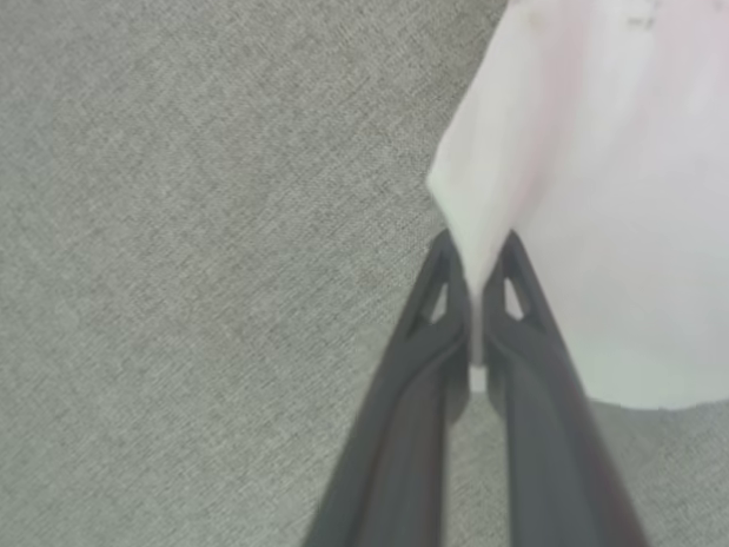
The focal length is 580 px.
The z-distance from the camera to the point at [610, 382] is 13.7 centimetres.
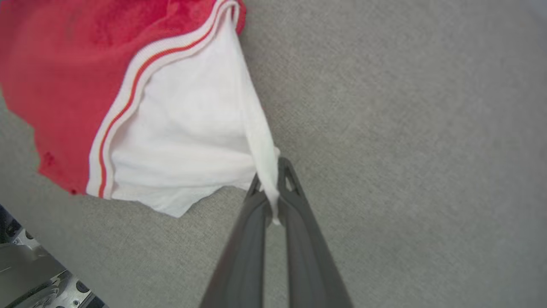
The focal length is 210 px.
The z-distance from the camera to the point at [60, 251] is 16.5 centimetres.
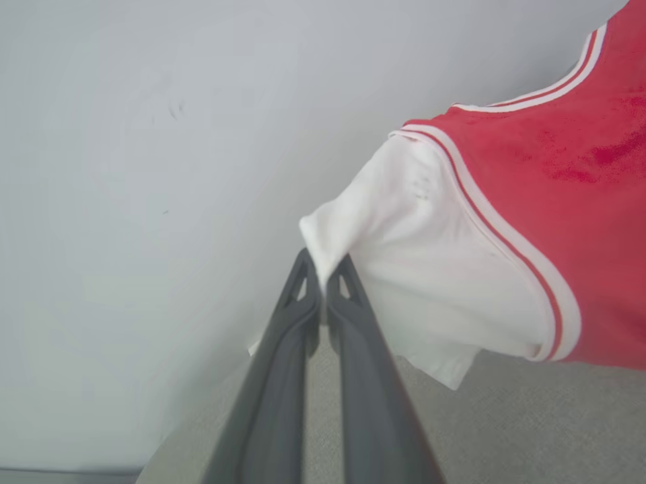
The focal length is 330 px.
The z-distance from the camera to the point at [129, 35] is 33.9 centimetres.
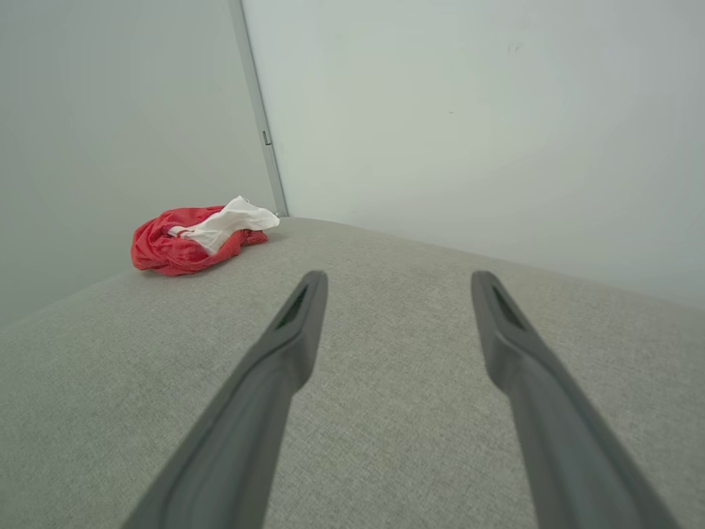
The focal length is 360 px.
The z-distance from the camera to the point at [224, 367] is 31.1 centimetres.
